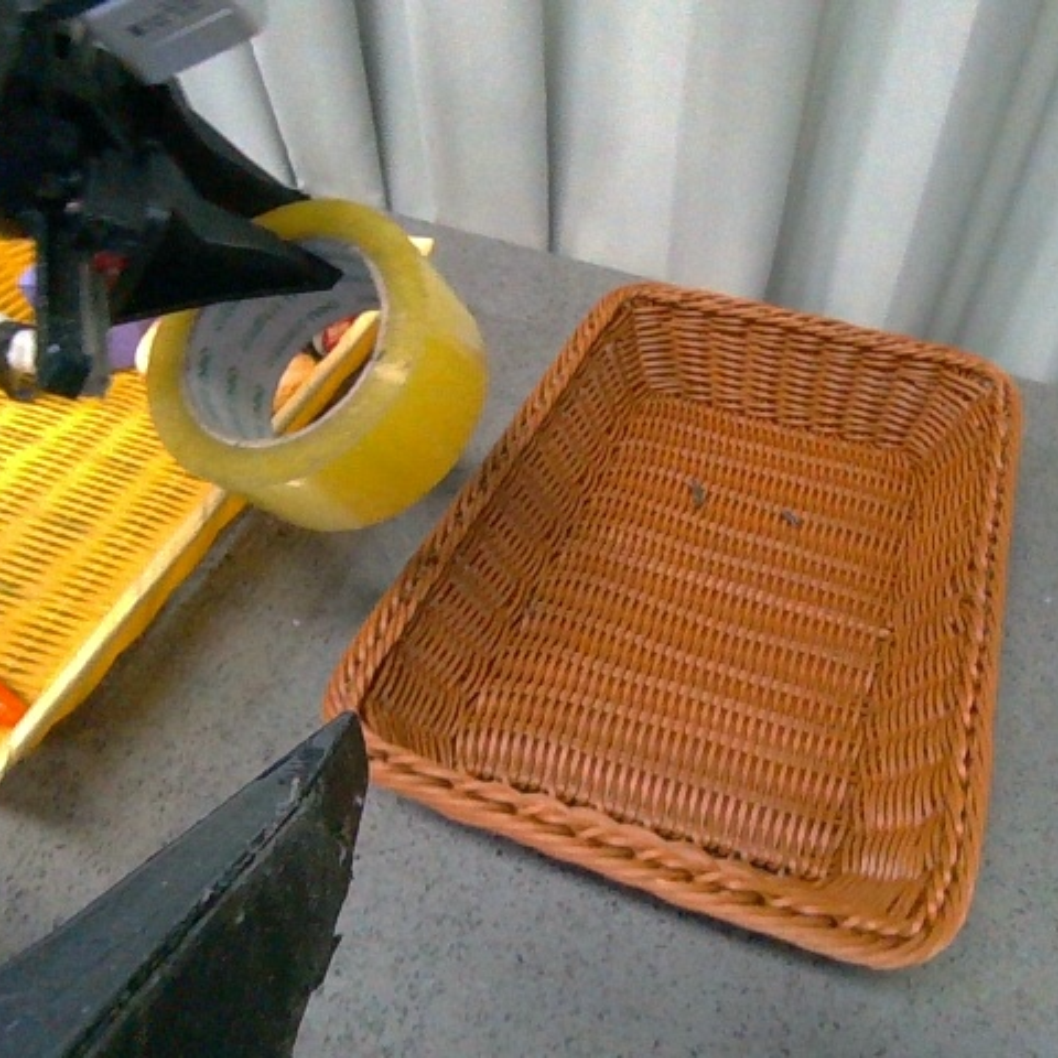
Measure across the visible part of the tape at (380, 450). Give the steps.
Physical span ≈ 10.0 cm
Opposite edges: (221, 483), (428, 266)
Apparent span = √((428 - 221)² + (483 - 266)²) = 300 px
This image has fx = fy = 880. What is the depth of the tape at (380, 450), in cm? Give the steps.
Depth = focal length · physical span / apparent span = 880 · 10.0 / 300 = 29.3 cm
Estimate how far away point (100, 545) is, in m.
0.453
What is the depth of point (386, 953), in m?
0.330
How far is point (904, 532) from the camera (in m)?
0.478
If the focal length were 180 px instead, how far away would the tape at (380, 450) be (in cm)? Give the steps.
Depth = focal length · physical span / apparent span = 180 · 10.0 / 300 = 6.0 cm
